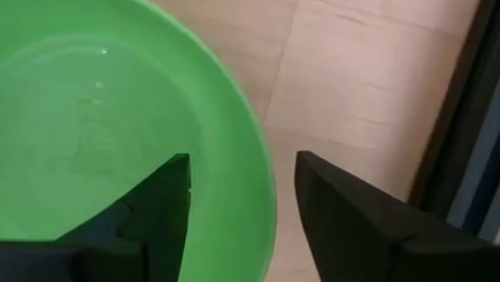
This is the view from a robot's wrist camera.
range to the plain green bowl at (31, 85) from gripper tips = 3 in
